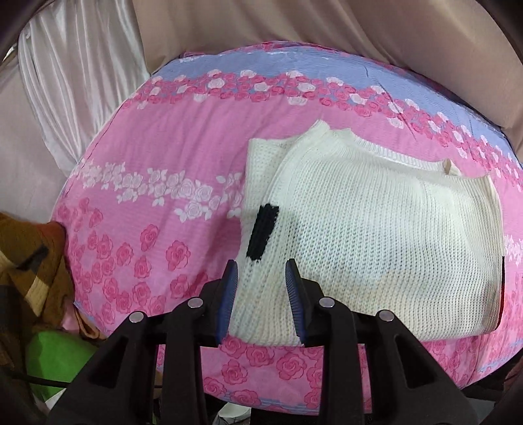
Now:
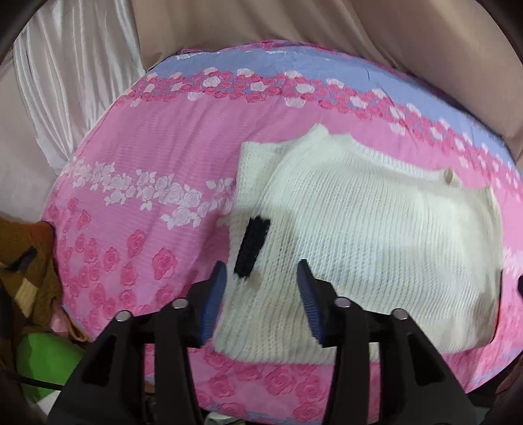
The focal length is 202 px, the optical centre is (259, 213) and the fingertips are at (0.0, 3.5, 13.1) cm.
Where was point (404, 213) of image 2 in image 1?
[403, 201]
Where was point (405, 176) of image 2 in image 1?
[404, 167]
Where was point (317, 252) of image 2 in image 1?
[322, 238]
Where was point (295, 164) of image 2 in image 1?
[299, 158]
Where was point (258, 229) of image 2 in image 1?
[268, 216]
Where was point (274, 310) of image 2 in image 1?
[283, 293]
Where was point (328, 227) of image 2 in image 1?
[332, 215]
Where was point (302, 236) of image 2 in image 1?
[308, 223]
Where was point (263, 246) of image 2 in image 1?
[273, 231]
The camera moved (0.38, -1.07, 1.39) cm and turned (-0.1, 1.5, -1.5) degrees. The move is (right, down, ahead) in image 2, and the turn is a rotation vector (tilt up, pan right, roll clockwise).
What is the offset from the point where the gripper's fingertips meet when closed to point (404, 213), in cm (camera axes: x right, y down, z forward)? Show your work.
Same point in image 1: (403, 201)
Lens distortion: too large to triangulate
Estimated depth ≈ 16.8 cm
Right of the camera ≈ 14.8 cm
Down from the camera ≈ 0.0 cm
Offset = (right, down, depth) − fingertips = (14.8, 0.0, 16.8) − (0.0, 3.5, 13.1) = (14.8, -3.5, 3.7) cm
Between the fingers? no
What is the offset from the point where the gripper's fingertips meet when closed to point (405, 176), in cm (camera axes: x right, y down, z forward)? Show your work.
Same point in image 1: (404, 167)
Lens distortion: too large to triangulate
Estimated depth ≈ 21.8 cm
Right of the camera ≈ 19.8 cm
Down from the camera ≈ -5.0 cm
Offset = (right, down, depth) − fingertips = (19.8, -5.0, 21.8) − (0.0, 3.5, 13.1) = (19.8, -8.5, 8.7) cm
Between the fingers? no
